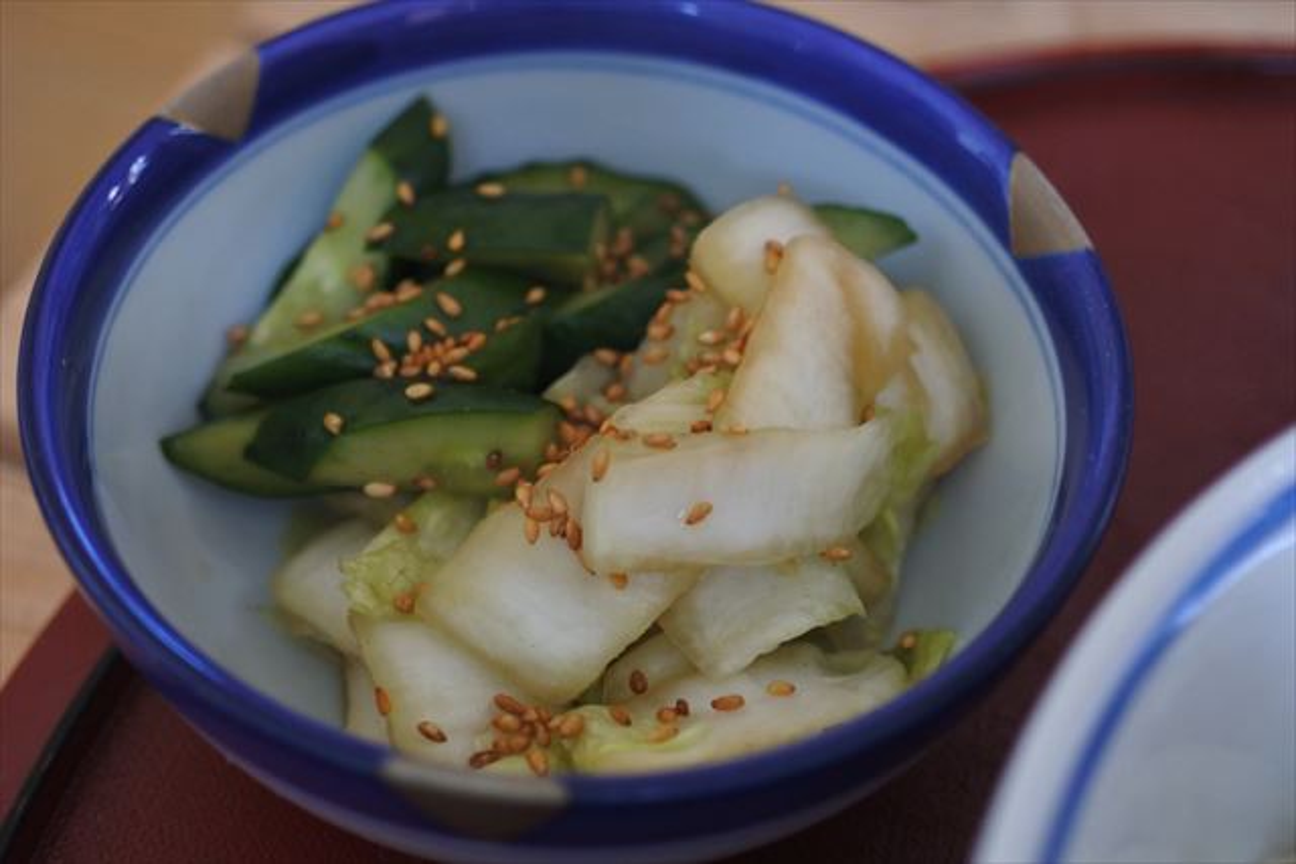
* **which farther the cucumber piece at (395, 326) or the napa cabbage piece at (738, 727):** The cucumber piece
